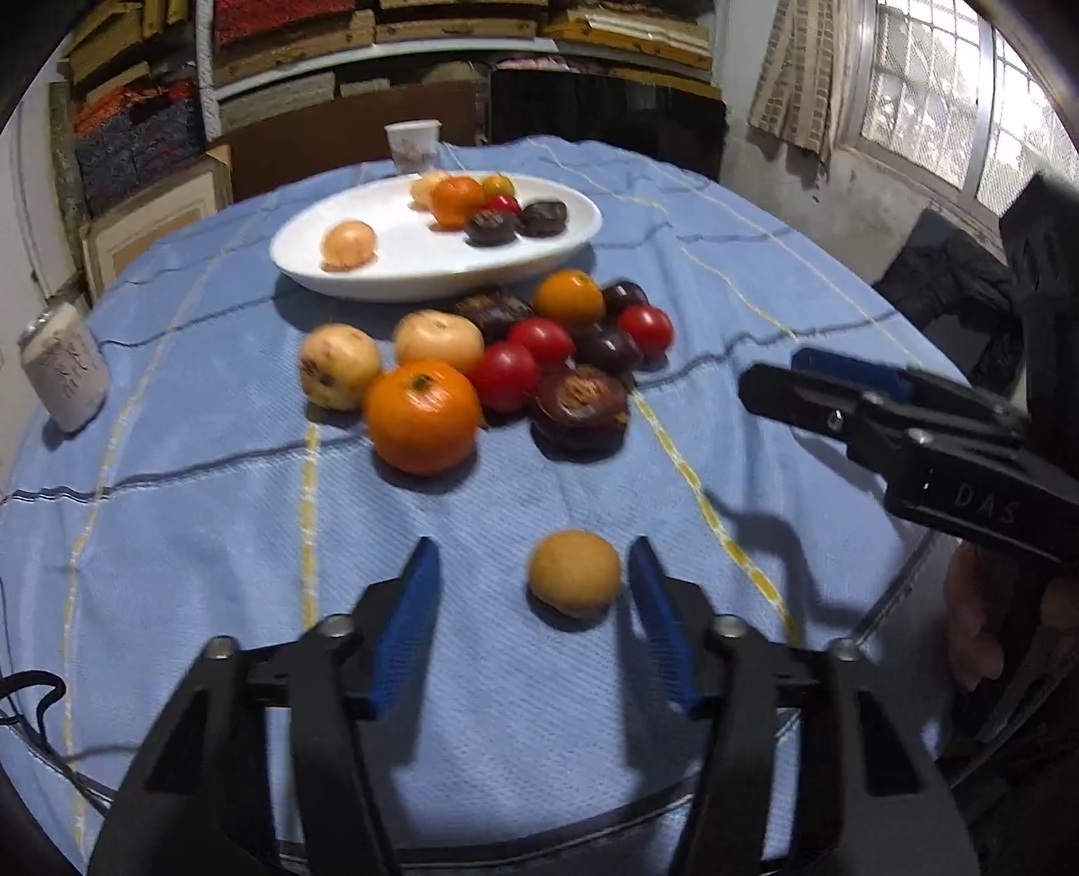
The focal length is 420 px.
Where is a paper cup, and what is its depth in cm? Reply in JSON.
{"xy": [413, 141], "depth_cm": 41.3}
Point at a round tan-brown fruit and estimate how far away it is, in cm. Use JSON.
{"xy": [574, 570], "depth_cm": 11.6}
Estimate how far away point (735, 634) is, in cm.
7.1
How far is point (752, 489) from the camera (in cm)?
16.0
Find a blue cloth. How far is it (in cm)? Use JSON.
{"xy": [193, 497], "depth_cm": 14.4}
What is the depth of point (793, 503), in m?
0.15
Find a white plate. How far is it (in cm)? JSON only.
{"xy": [417, 275], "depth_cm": 19.5}
